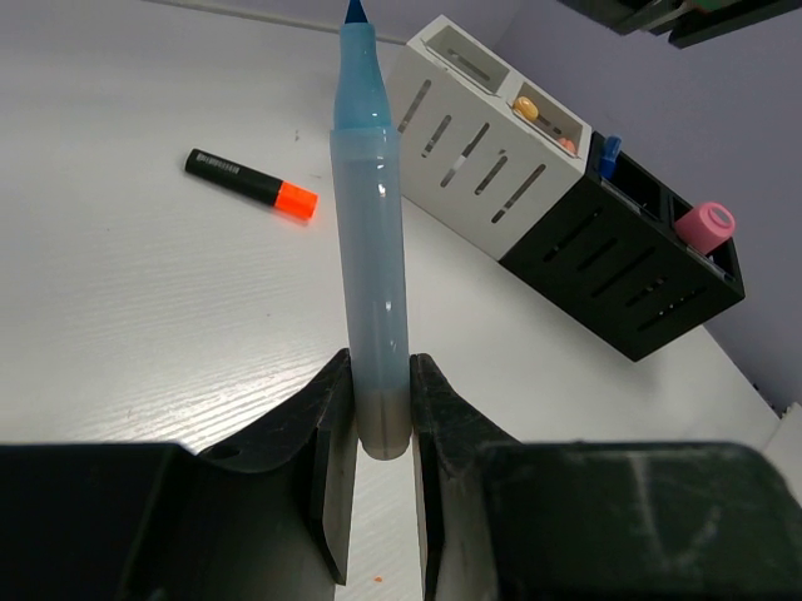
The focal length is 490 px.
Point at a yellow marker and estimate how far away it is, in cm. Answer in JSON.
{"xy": [524, 107], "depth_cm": 42.6}
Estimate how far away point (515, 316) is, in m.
0.480
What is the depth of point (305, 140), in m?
0.474
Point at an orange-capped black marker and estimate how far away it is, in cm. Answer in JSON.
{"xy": [255, 184], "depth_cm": 38.9}
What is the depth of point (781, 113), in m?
0.605
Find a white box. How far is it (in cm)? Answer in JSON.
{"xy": [485, 169], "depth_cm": 45.4}
